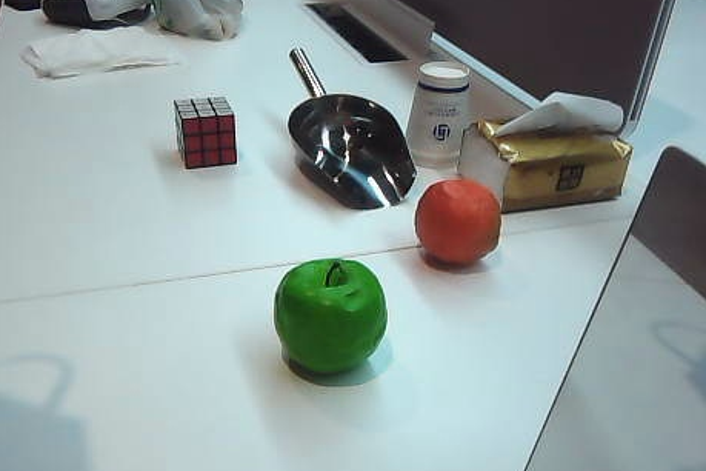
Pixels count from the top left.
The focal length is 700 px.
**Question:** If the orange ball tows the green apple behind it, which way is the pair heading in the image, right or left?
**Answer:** right

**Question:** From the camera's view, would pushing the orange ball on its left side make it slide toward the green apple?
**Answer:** no

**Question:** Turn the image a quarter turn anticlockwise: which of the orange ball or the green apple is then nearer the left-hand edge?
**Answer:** the orange ball

